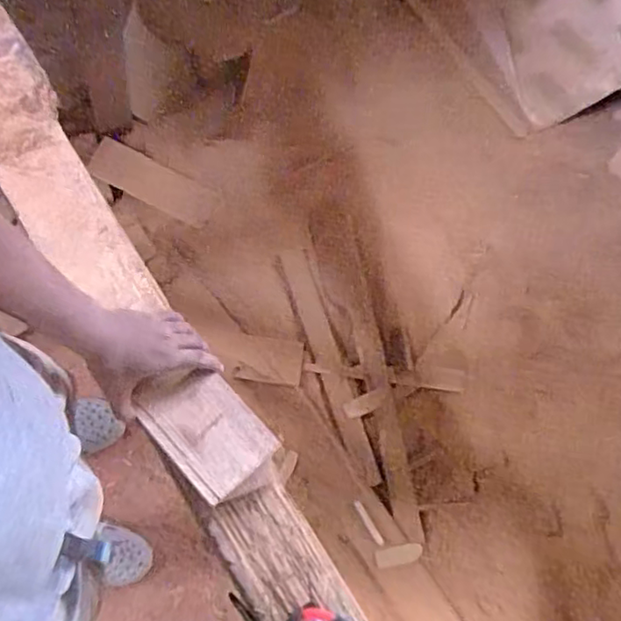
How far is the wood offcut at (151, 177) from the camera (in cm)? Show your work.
Edge pixels: (93, 153), (210, 213)
Physical size ~ 35.2 cm
Size in pixels = sqrt((210 - 93)**2 + (213 - 153)**2) = 131 px
Focal length ~ 620 px
Depth = focal length * physical size / size in pixels = 620 * 35.2 / 131 = 166.6 cm
